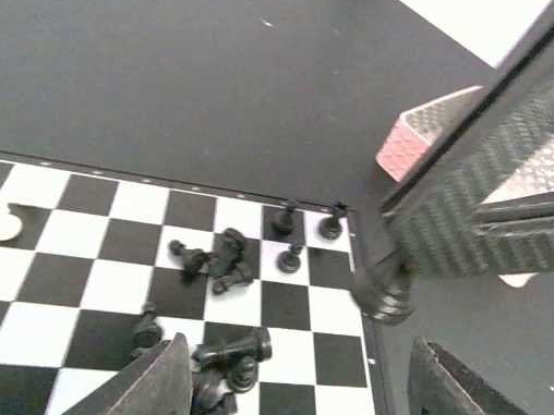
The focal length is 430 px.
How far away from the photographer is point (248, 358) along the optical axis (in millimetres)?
215

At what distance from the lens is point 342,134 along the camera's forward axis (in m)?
0.41

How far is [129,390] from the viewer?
0.220 ft

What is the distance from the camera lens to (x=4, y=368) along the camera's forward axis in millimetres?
198

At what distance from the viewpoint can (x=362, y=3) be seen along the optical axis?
0.66m

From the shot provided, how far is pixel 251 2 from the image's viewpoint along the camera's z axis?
0.56 meters

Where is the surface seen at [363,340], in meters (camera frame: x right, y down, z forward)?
(0.053, 0.081, 0.254)

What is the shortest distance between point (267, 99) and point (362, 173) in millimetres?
120

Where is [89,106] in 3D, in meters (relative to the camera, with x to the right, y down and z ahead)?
(-0.150, -0.081, 0.351)

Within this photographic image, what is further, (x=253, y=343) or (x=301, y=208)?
(x=301, y=208)

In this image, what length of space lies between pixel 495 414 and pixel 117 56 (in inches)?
16.78

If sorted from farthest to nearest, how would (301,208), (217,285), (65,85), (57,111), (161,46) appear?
(161,46), (65,85), (57,111), (301,208), (217,285)

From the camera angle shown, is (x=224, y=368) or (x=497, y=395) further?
(x=224, y=368)

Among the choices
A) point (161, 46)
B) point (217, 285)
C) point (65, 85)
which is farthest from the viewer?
point (161, 46)

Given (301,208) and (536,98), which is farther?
(301,208)

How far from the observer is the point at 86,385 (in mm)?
201

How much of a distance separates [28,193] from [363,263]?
217 mm

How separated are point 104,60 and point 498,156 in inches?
15.47

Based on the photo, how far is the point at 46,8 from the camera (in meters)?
0.43

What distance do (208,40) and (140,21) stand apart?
7.3 centimetres

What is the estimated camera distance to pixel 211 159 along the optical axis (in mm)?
345

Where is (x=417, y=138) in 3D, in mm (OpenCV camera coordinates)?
(119, -58, 358)

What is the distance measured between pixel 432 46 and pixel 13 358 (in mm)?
626
